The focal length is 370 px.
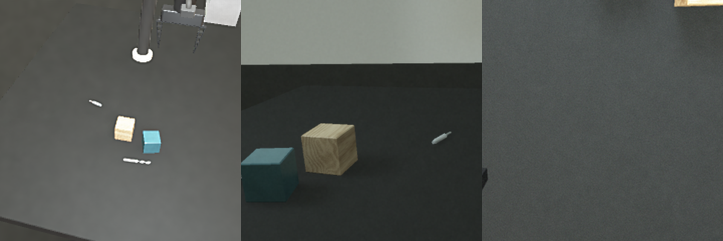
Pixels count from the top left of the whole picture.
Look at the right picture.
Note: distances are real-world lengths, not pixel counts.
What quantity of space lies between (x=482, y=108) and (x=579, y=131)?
12.4cm

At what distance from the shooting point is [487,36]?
421mm

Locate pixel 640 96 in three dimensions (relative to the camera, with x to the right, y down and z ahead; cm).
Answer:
(4.7, -3.0, 45.0)

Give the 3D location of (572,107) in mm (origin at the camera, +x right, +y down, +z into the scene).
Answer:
(-37, -15, 450)

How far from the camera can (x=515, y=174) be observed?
1.542 ft

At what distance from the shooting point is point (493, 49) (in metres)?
0.426

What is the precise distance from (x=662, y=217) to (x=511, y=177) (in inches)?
8.18

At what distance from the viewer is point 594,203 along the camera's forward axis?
48.7cm

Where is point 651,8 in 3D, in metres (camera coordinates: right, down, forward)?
(0.056, -0.128, 0.423)

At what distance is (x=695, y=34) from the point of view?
434 mm

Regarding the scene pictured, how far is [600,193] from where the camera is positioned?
1.586 ft

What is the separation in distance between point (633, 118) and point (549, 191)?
14.6cm

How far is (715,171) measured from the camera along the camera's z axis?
483mm

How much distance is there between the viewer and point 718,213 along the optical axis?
1.640ft

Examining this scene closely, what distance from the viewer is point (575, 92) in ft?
1.460
